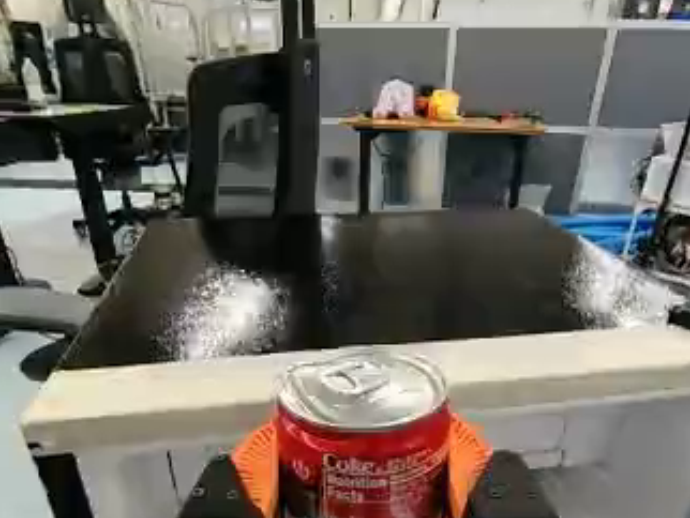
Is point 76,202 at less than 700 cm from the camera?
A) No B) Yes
B

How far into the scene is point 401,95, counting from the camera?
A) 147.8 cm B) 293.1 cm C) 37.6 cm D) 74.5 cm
B

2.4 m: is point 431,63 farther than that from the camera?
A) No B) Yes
B

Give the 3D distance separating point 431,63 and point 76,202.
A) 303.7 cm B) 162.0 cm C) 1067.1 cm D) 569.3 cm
A

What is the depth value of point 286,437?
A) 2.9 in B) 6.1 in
B

